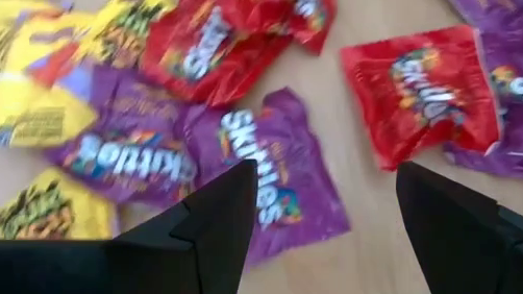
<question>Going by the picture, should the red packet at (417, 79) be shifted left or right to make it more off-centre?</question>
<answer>Right.</answer>
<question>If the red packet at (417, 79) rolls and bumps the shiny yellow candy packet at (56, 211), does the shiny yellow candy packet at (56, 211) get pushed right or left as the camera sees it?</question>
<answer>Left.</answer>
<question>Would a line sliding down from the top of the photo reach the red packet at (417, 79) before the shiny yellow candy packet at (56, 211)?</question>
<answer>Yes.</answer>
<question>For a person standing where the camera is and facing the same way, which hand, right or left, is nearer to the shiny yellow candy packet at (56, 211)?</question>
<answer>Left.</answer>
